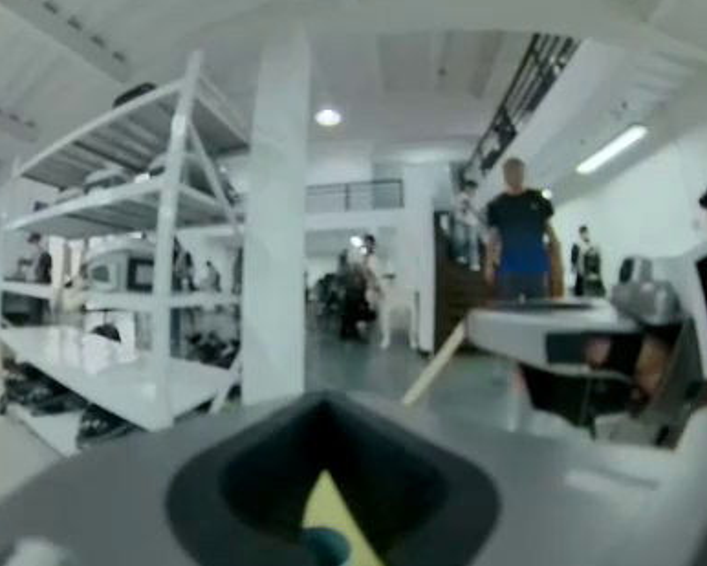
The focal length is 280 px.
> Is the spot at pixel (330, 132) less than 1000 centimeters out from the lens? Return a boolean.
true
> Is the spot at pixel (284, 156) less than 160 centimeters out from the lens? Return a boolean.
true
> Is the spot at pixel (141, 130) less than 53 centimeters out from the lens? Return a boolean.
false
